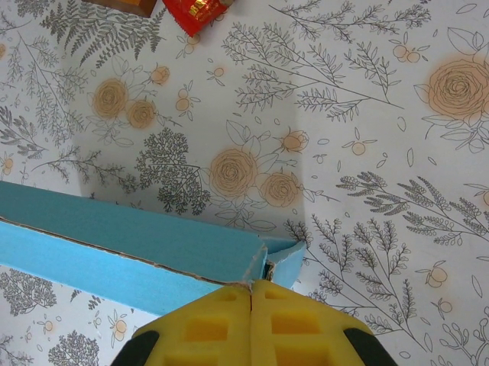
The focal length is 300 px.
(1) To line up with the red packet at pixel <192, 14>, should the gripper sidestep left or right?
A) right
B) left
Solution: B
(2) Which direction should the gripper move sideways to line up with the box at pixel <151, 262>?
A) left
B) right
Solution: A
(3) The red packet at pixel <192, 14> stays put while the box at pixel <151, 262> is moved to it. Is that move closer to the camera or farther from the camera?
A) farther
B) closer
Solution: A
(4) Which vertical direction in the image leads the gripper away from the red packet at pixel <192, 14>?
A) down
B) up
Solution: A
